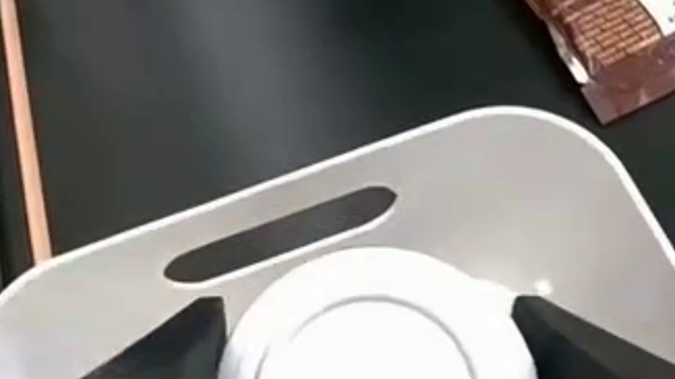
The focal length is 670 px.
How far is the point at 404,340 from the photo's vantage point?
86 mm

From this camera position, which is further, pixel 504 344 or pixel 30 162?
pixel 30 162

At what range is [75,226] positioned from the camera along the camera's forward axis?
259 mm

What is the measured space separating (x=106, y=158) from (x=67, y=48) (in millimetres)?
63

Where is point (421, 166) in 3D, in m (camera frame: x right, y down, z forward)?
(0.020, -0.005, 0.167)

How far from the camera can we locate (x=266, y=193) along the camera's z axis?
15.9 centimetres

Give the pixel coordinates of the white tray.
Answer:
(613, 264)

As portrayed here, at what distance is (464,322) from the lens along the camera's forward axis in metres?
0.086

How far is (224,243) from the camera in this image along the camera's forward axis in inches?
9.63

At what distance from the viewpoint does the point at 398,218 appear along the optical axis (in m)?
0.191

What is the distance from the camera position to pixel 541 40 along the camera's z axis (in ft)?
0.861

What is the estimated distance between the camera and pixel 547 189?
17.3 cm

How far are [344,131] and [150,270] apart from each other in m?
0.111

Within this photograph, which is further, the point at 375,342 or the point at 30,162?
the point at 30,162

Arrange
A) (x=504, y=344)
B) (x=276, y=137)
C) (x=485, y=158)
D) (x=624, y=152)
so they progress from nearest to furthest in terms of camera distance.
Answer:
1. (x=504, y=344)
2. (x=485, y=158)
3. (x=624, y=152)
4. (x=276, y=137)

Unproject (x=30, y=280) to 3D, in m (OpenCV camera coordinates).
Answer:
(-0.072, 0.021, 0.155)
